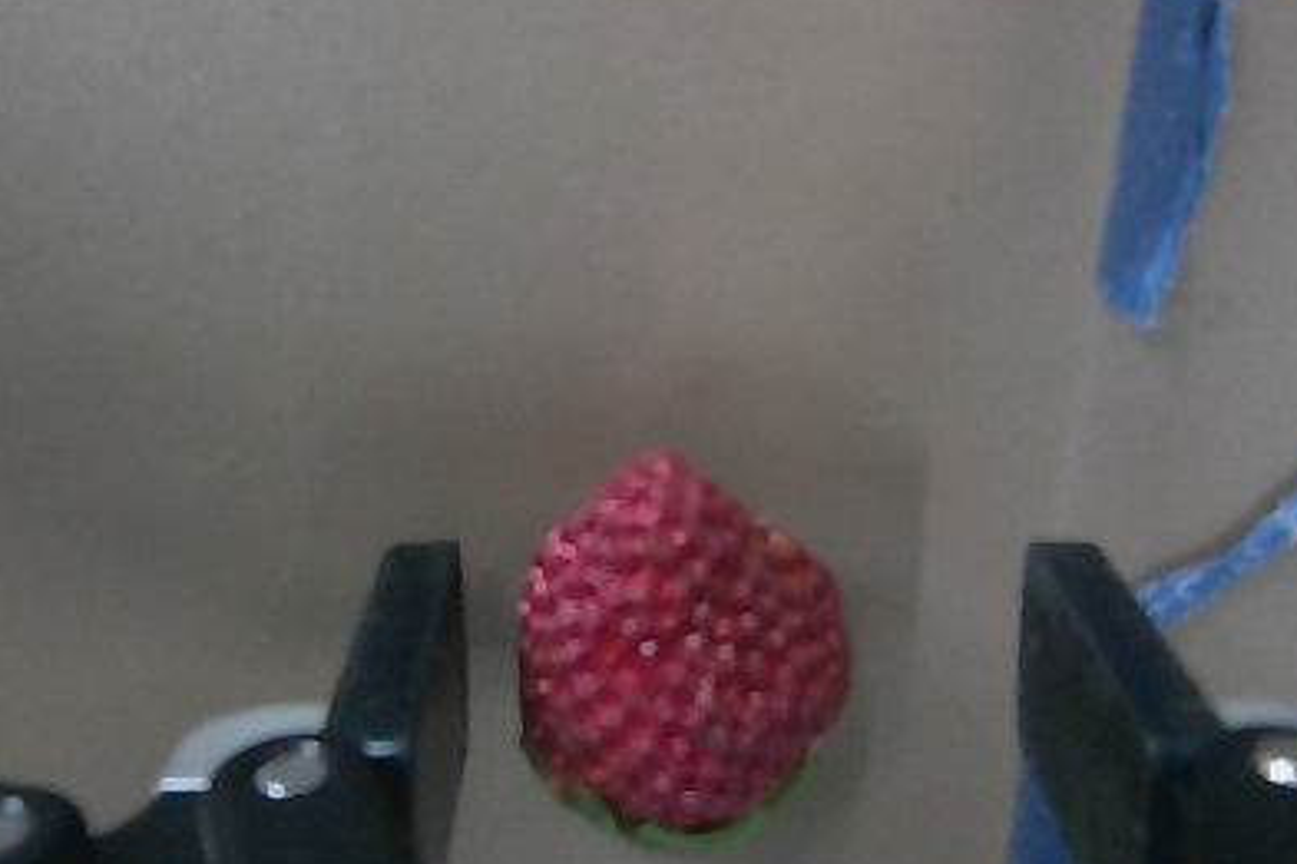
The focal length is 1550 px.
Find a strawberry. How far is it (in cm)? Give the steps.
Location: (683, 643)
Opposite edges: (566, 799), (767, 528)
Size in pixels = sqrt((767 - 566)^2 + (799 - 528)^2) = 337 px
True size: about 3.0 cm
Depth = focal length * true size / size in pixels = 1550 * 3.0 / 337 = 13.8 cm
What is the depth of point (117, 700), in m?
0.159
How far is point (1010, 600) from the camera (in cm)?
16.2
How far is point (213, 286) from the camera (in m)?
0.147
